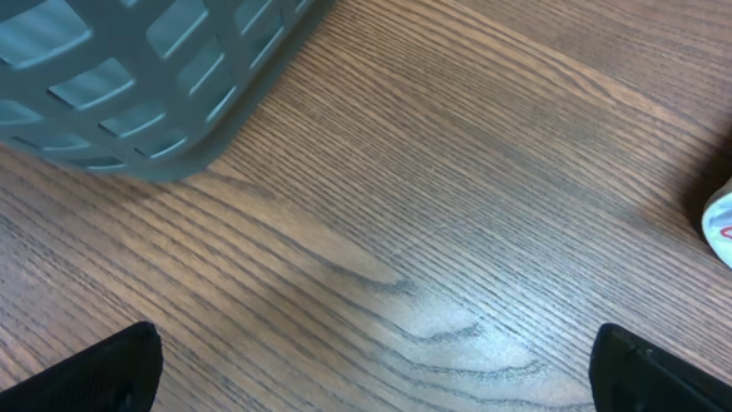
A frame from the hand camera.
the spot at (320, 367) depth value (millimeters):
182
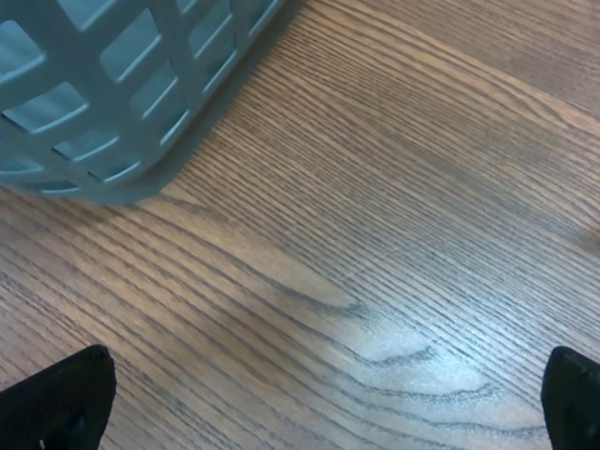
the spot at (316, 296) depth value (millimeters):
195
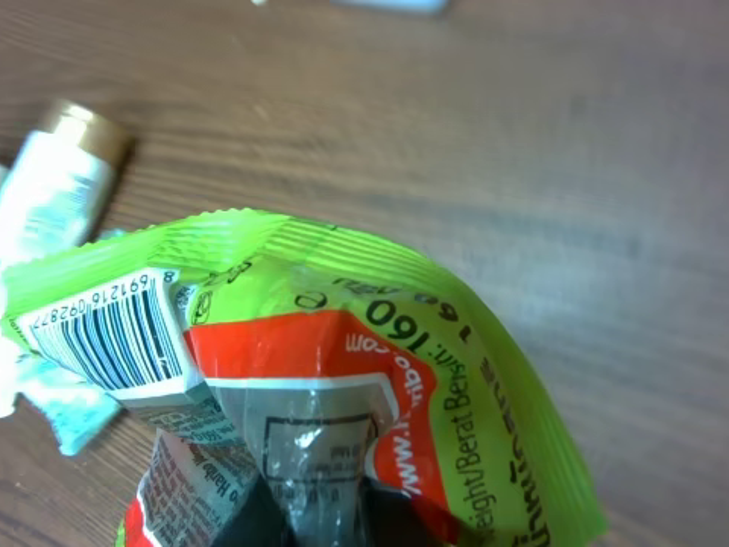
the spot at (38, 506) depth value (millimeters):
303
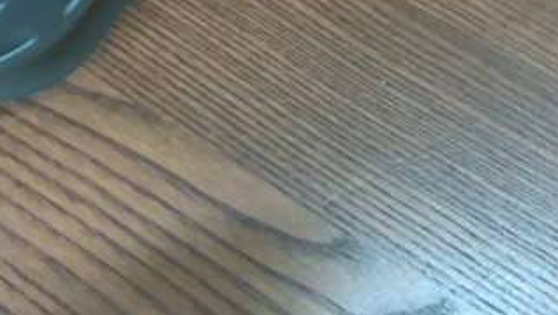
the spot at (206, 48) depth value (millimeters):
215
